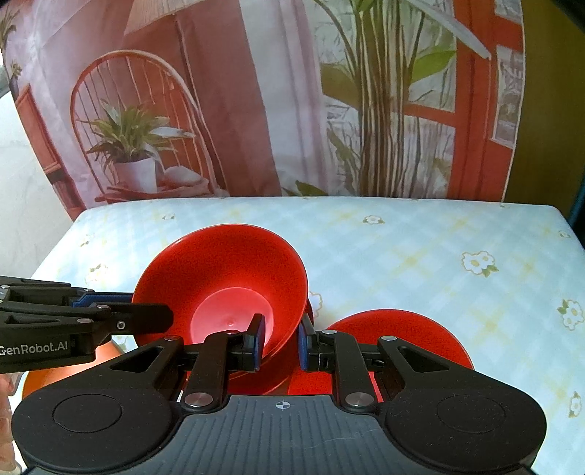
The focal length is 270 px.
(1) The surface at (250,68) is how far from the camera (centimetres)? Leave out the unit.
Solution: 33.3
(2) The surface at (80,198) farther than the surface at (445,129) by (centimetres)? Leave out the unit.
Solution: 38.7
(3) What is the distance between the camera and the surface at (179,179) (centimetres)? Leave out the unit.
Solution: 53.1
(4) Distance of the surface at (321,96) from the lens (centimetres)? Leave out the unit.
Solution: 34.1
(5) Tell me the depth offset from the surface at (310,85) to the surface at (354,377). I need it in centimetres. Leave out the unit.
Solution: -26.6
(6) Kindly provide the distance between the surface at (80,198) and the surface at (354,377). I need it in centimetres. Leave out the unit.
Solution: 92.6
